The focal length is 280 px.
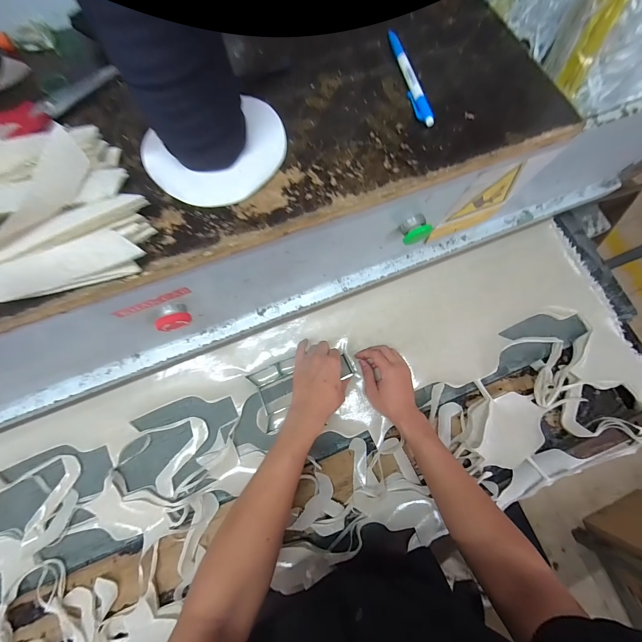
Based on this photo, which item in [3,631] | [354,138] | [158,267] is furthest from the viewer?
[3,631]

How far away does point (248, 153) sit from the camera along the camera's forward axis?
27.6 centimetres

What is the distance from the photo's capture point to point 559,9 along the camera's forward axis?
402mm

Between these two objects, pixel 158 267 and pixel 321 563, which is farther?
pixel 321 563

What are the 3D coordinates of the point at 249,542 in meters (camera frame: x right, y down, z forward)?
(-0.080, 0.248, 0.317)

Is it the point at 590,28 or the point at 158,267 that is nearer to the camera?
the point at 158,267

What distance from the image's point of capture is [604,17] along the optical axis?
0.316m

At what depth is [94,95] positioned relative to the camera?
0.300 m

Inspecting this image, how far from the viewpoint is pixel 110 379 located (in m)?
0.441

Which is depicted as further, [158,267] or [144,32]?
[158,267]

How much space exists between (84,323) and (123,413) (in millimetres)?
176

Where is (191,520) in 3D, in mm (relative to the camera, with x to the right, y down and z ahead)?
(-223, 343, 488)

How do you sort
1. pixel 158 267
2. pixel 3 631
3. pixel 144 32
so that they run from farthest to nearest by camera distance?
pixel 3 631
pixel 158 267
pixel 144 32

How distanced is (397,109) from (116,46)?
247 millimetres

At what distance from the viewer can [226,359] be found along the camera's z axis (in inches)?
21.36

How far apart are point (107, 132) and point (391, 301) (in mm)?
485

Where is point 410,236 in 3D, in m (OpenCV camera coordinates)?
(0.116, -0.110, 0.369)

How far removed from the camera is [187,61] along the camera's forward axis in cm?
19.2

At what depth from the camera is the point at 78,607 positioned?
457 mm

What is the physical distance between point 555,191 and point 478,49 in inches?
12.84

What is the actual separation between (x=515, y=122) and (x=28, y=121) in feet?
1.608

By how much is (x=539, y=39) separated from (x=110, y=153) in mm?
549

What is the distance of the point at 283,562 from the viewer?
45.3cm
